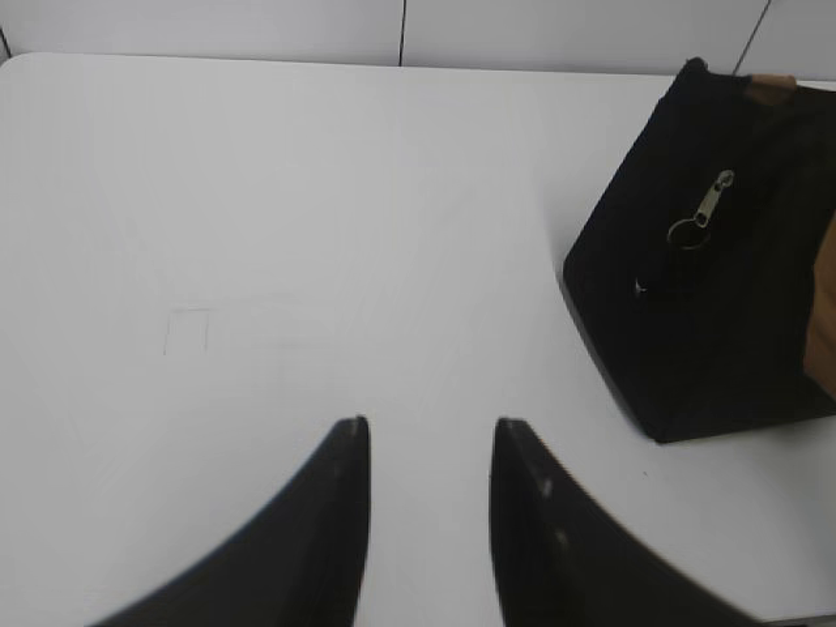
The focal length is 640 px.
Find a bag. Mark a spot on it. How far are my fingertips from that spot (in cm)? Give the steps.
Where the fingertips would meet: at (432, 482), depth ≈ 12.0 cm
Bag: at (689, 264), depth ≈ 37.8 cm
Forward = object depth - fingertip depth = 37.8 - 12.0 = 25.8 cm
Right of the fingertips ≈ 15.6 cm
Down from the fingertips ≈ -5.2 cm
Straight-line distance = sqrt(forward^2 + right^2 + down^2) = sqrt(25.8^2 + 15.6^2 + (-5.2)^2) = 30.6 cm
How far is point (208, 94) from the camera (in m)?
0.646
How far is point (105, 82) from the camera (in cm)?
64.7
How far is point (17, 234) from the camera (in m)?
0.491
